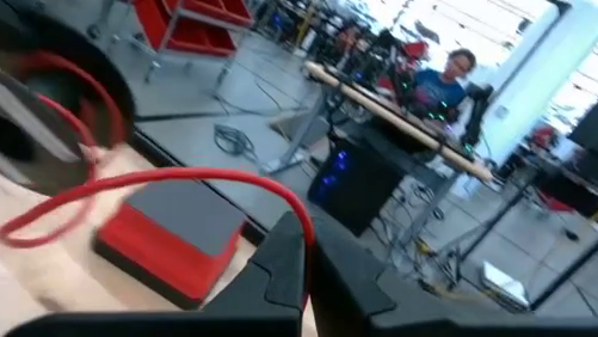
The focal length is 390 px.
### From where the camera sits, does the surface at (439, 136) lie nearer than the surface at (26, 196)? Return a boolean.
false

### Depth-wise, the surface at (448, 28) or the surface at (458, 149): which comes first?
Between the surface at (448, 28) and the surface at (458, 149), the one closer to the camera is the surface at (458, 149).

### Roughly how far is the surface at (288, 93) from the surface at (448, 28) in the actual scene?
In the real scene, the surface at (288, 93) and the surface at (448, 28) are separated by 183cm, point to point.

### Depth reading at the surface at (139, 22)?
The surface at (139, 22) appears at a camera distance of 302cm.

